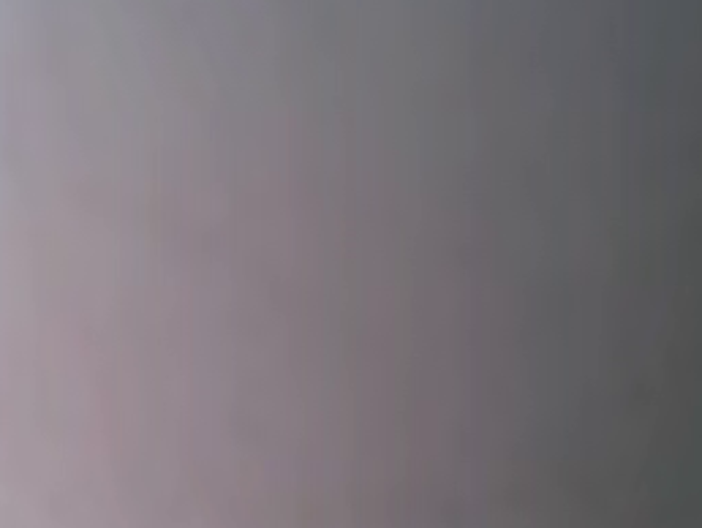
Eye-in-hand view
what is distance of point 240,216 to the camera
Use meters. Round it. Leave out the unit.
0.05

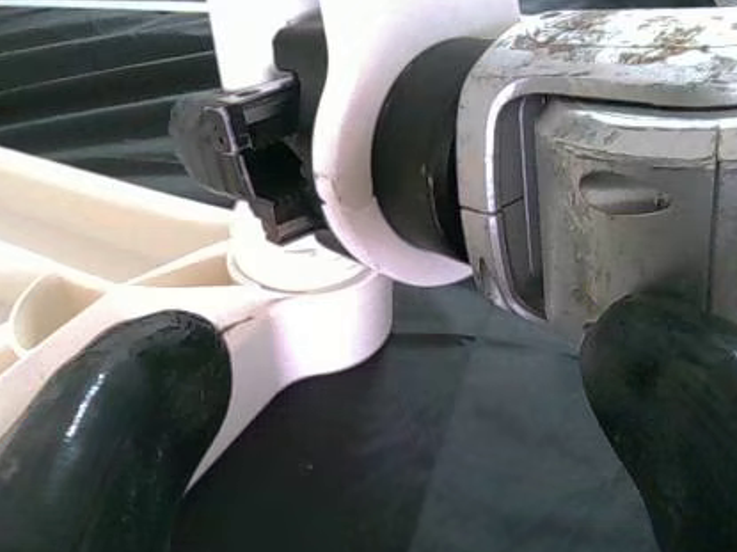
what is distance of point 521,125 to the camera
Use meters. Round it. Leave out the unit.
0.11

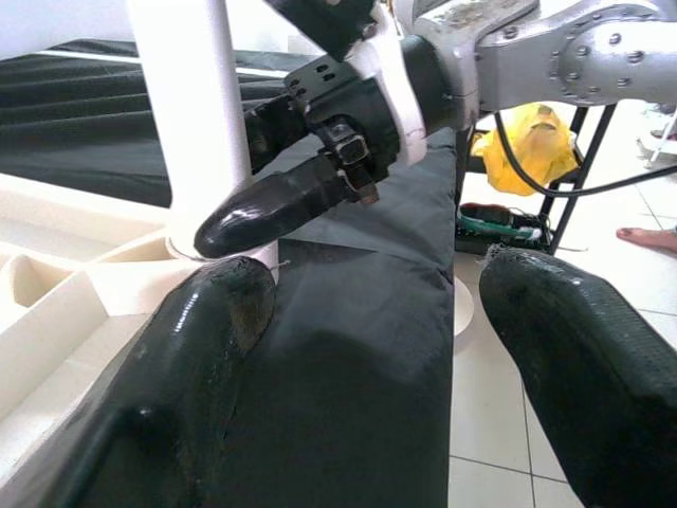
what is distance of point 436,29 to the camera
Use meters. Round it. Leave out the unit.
0.19

